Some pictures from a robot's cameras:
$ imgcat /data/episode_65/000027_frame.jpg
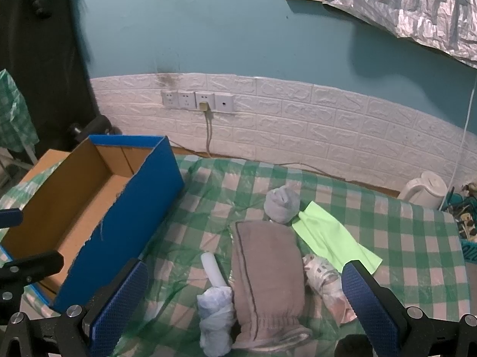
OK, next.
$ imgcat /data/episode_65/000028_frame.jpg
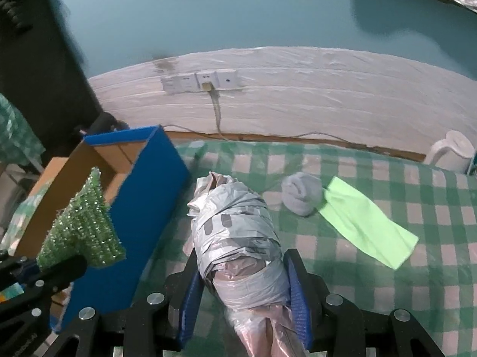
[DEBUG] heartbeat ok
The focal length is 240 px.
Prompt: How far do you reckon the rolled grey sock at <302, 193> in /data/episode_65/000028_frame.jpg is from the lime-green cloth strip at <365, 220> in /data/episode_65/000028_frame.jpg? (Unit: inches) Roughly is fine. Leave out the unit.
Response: 4

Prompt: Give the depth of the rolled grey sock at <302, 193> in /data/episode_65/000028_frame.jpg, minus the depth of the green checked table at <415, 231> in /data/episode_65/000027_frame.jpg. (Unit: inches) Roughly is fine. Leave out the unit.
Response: -2

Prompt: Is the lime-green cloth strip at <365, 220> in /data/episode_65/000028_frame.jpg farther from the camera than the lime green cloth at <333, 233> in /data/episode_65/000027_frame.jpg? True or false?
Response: false

